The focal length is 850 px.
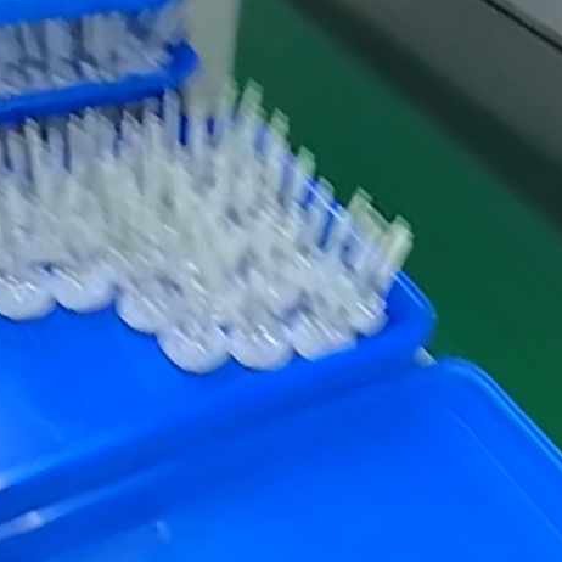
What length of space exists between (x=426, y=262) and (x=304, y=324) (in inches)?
23.50

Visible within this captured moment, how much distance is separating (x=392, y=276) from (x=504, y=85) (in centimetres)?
96.7

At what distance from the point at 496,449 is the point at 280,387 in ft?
0.393

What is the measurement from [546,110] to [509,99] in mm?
69

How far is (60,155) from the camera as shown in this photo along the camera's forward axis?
20.77 inches

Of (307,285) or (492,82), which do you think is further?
(492,82)

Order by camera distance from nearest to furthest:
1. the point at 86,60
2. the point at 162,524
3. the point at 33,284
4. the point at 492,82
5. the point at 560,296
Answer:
the point at 162,524, the point at 33,284, the point at 86,60, the point at 560,296, the point at 492,82

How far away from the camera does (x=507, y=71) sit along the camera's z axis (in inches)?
54.14

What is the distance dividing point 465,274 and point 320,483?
2.298 ft

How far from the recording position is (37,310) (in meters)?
0.507

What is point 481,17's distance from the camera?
4.299ft

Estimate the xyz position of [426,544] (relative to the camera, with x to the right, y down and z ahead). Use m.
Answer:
(0.076, 0.140, 0.451)

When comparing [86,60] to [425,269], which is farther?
[425,269]

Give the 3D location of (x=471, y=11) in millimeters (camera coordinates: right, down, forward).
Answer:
(271, -387, 1303)

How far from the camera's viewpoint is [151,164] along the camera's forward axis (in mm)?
538

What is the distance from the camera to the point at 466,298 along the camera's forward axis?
112.6cm

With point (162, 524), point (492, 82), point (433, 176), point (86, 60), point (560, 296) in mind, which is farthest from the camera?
point (492, 82)

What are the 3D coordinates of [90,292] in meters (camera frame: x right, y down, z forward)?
(-0.117, 0.007, 0.513)

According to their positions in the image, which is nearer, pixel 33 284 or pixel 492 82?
pixel 33 284

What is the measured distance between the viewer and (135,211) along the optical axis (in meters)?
0.516

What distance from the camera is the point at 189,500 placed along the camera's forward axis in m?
0.436

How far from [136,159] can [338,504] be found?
0.809 ft

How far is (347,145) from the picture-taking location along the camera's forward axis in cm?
92.7
